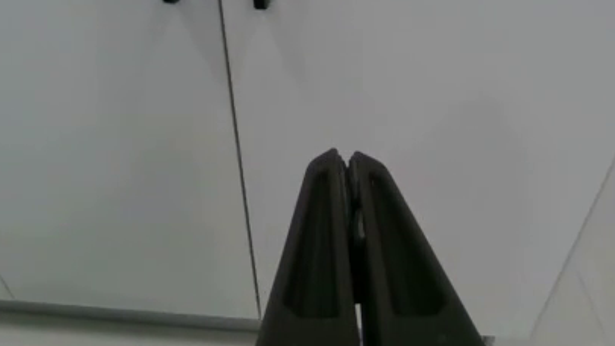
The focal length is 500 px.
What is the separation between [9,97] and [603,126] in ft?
1.90

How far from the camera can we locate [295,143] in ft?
1.62

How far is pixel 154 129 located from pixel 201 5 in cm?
14.7

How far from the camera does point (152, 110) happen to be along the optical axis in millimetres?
494

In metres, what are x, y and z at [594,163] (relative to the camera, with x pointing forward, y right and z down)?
(0.478, 0.279, -0.009)

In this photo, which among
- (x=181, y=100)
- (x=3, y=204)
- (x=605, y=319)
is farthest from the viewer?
(x=605, y=319)

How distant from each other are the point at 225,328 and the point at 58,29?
0.53 m

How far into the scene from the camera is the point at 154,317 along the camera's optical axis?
81.3cm

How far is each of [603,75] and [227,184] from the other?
0.38 metres

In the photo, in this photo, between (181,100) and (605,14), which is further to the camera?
(181,100)

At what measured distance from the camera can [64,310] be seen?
0.83 metres

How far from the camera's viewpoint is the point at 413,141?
478 millimetres

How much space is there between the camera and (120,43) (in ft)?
1.49

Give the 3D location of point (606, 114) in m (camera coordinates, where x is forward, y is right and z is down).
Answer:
(0.445, 0.271, -0.053)

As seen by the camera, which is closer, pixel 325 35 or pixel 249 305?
pixel 325 35

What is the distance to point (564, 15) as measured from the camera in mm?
396

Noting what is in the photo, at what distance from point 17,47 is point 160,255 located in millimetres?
289

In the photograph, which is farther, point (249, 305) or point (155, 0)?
point (249, 305)

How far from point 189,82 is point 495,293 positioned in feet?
1.44

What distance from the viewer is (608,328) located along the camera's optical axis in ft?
2.60

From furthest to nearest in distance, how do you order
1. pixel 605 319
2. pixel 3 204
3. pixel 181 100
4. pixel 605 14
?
pixel 605 319, pixel 3 204, pixel 181 100, pixel 605 14

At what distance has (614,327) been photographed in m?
0.79

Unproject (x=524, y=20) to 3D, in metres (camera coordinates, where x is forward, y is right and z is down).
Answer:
(0.401, 0.176, -0.124)
